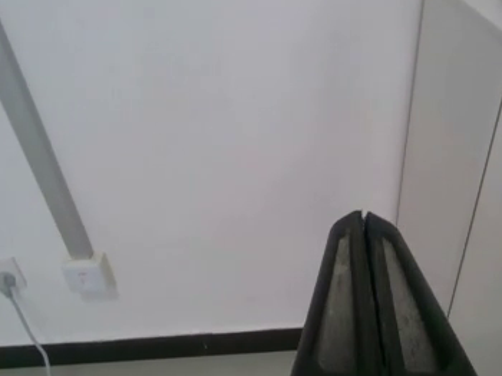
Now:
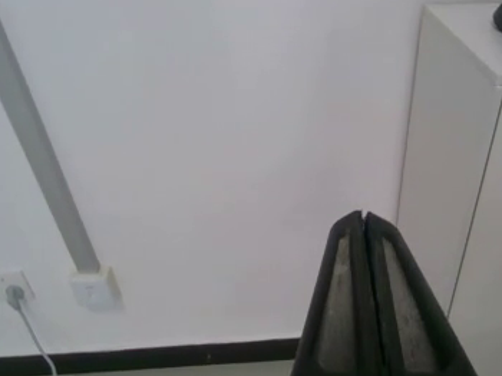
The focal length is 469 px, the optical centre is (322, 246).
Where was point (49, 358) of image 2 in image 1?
[42, 348]
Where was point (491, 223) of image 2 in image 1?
[499, 196]
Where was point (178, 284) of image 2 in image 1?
[174, 272]
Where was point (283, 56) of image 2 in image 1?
[281, 30]
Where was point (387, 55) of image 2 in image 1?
[389, 29]
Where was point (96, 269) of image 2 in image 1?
[90, 255]
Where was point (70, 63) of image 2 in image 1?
[61, 37]
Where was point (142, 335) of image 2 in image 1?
[137, 324]
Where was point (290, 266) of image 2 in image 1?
[289, 252]
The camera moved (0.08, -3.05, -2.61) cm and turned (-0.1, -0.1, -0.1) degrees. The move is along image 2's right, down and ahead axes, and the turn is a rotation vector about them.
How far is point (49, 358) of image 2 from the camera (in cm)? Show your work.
Same point in image 1: (42, 348)
Lens distortion: small
Without the rotation = (42, 348) rotated by (0.1, 0.1, 0.1) degrees = (43, 347)
Disparity in y = 347 - 358 = -11 px
Pixels from centre = 347 - 246 = 101 px
Depth = (focal length * move down - pixels from centre * move ahead) / disparity = (469 * (-3.05) - 101 * (-2.61)) / (-11) = (-1430.45 - (-263.61)) / (-11) = -1166.84 / (-11) = 106.1 cm
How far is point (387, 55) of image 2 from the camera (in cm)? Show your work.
Same point in image 1: (389, 29)
Lens distortion: small
Without the rotation = (389, 29) rotated by (0.1, 0.1, 0.1) degrees = (390, 28)
Disparity in y = 28 - 55 = -27 px
Pixels from centre = 28 - 246 = -218 px
Depth = (focal length * move down - pixels from centre * move ahead) / disparity = (469 * (-3.05) - (-218) * (-2.61)) / (-27) = (-1430.45 - 568.98) / (-27) = -1999.43 / (-27) = 74.1 cm
